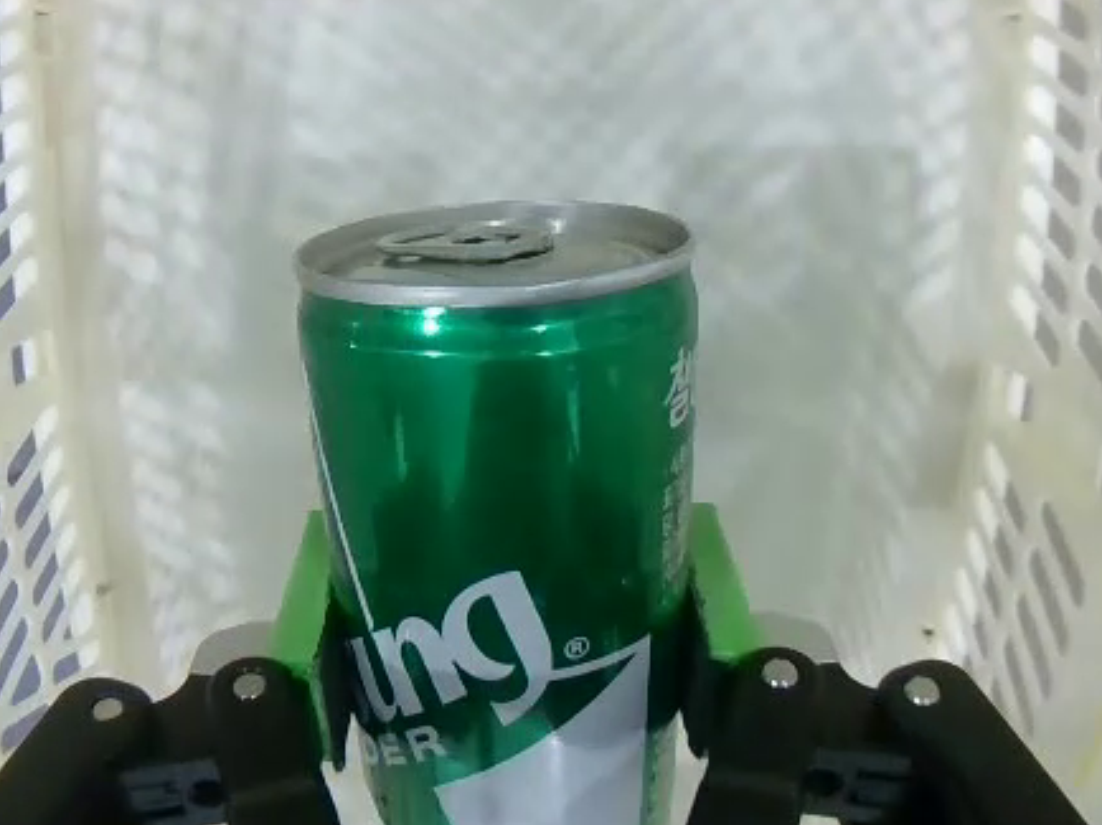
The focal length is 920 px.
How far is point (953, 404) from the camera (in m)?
0.21
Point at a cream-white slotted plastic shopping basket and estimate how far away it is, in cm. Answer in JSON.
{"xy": [67, 1], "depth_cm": 20.6}
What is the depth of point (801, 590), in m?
0.23
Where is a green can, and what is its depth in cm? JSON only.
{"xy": [501, 349], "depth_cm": 10.0}
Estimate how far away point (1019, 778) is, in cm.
7.6
